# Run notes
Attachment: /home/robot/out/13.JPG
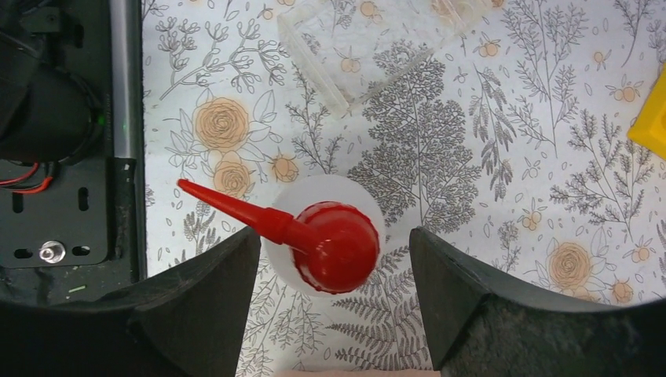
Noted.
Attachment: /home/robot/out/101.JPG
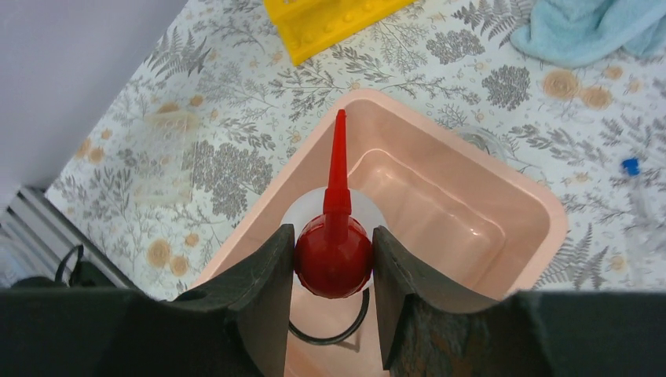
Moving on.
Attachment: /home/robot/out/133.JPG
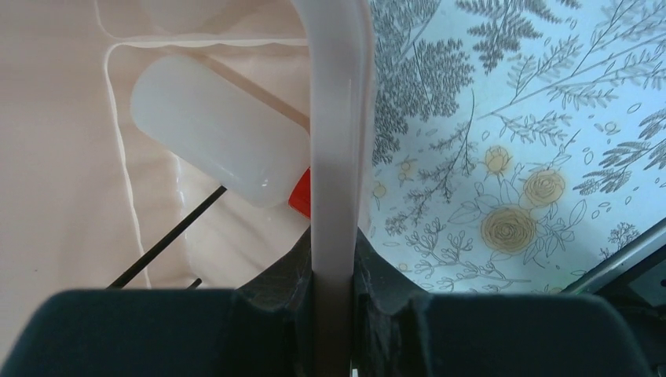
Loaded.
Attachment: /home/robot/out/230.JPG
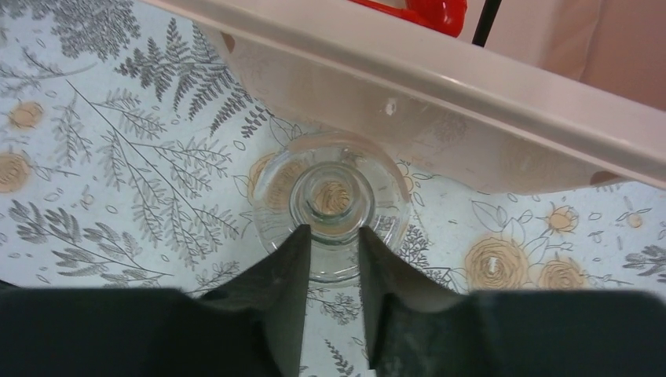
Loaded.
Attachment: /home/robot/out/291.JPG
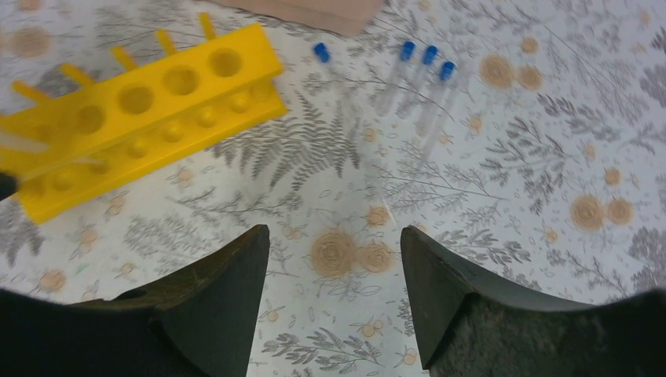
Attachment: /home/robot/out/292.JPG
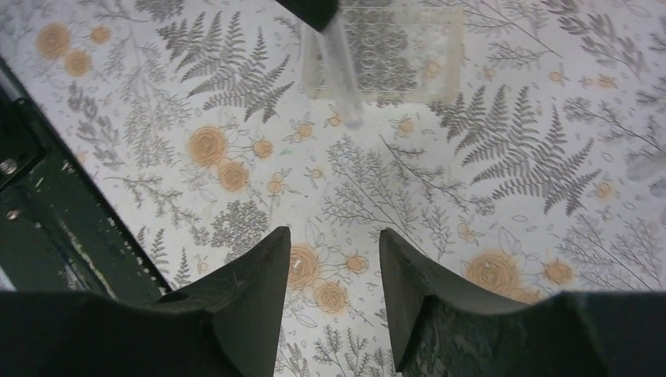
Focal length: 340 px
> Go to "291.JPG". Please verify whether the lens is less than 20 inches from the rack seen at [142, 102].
yep
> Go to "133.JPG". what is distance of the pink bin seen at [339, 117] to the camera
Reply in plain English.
Roughly 3.1 inches.
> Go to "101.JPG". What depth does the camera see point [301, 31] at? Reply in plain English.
Around 19.2 inches.
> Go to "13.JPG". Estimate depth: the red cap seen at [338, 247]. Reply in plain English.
4.6 inches or so.
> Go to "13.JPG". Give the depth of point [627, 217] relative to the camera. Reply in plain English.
Somewhere near 11.4 inches.
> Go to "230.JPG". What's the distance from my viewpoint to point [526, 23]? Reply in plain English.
9.4 inches.
